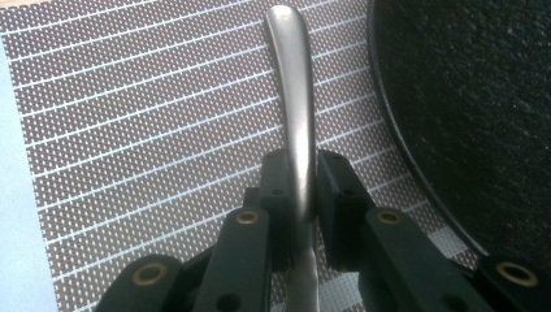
[request] Could you estimate how far the slim metal handle @ column 295, row 98 is from the camera?
[reply] Approx. 0.10 m
[request] How far off is the surface at column 91, row 157 from whoever took this picture?
[reply] Approx. 0.11 m
[request] Judge whether the surface at column 467, row 86 lies more than 0.3 m away from the camera. Reply YES or NO.
[reply] NO
[request] Estimate the real-world distance between the slim metal handle @ column 295, row 98 and the surface at column 264, row 95.
[reply] Approx. 0.02 m
[request] Please compare the surface at column 264, row 95 and the surface at column 315, row 164 and say which is nearer to the camera.
[reply] The surface at column 315, row 164
[request] Compute the depth of the surface at column 421, row 269 in camera coordinates.
[reply] Approx. 0.05 m
[request] Less than 0.05 m from the camera: is that where the surface at column 109, row 248 is? Reply YES or NO.
[reply] NO
[request] camera to the surface at column 233, row 104 distance pls
[reply] Approx. 0.12 m
